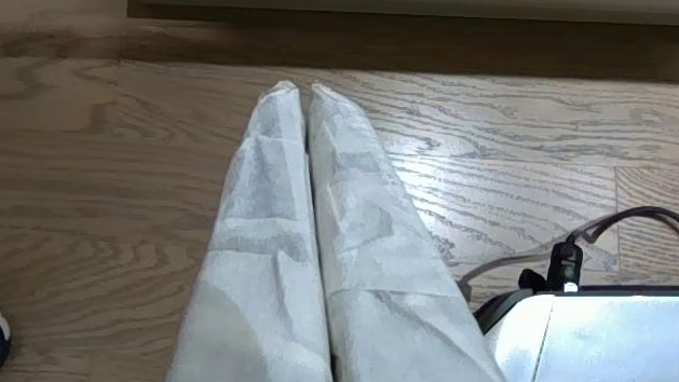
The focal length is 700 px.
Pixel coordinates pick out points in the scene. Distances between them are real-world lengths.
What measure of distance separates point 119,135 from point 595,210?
0.588 metres

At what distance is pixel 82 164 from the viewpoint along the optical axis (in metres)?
0.832

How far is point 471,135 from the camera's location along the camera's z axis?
0.899 metres

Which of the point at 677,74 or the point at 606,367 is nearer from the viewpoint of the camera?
the point at 606,367

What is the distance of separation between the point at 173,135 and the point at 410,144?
294 mm

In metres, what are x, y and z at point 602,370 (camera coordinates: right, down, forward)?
(0.213, 0.146, 0.622)

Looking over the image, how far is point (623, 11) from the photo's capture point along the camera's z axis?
873mm

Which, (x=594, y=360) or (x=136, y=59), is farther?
(x=136, y=59)

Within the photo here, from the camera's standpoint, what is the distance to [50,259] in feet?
2.665

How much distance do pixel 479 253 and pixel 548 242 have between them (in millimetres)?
84

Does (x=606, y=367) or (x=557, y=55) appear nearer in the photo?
(x=606, y=367)

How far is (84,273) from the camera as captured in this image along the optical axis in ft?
2.674

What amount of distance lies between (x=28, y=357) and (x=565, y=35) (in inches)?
30.38

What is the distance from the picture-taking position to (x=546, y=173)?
0.903 metres

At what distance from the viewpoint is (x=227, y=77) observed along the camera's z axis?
87.2 centimetres

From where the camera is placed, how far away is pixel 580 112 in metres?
0.921

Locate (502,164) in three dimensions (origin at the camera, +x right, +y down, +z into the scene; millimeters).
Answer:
(197, -34, 898)

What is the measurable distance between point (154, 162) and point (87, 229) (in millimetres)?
114

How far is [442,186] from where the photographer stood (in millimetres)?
885

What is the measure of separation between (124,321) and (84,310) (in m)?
0.049

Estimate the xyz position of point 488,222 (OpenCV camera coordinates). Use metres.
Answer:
(0.177, 0.037, 0.884)
